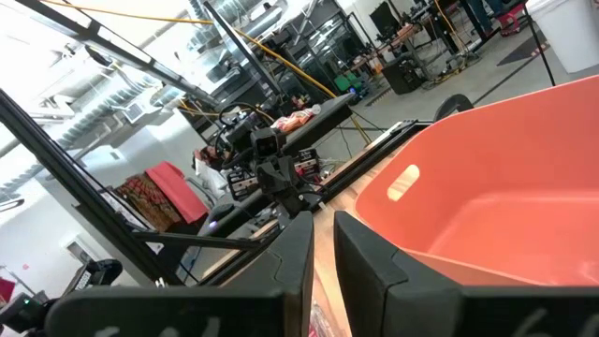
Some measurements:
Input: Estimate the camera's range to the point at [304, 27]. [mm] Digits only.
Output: 4723
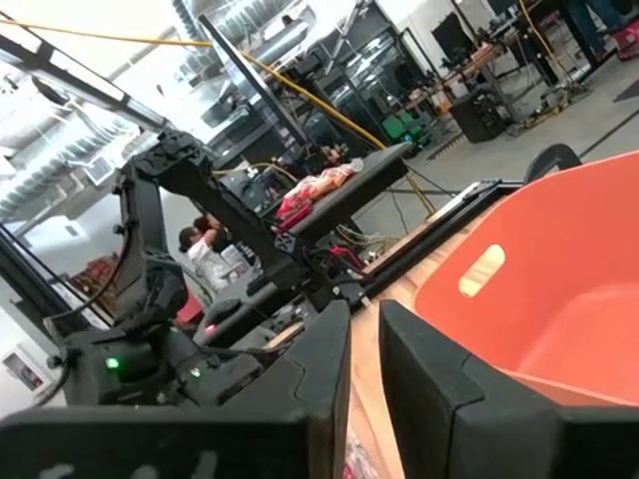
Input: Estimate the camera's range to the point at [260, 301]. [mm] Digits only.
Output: 910
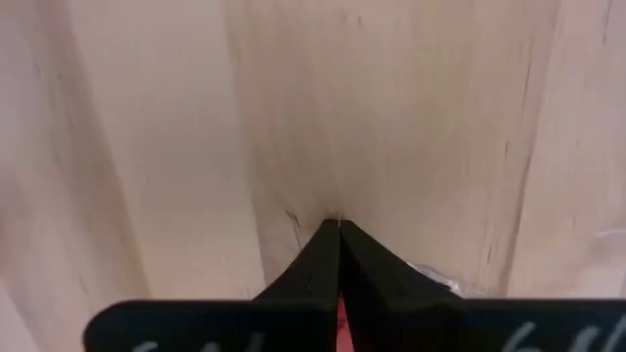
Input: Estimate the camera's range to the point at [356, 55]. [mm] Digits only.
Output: 98
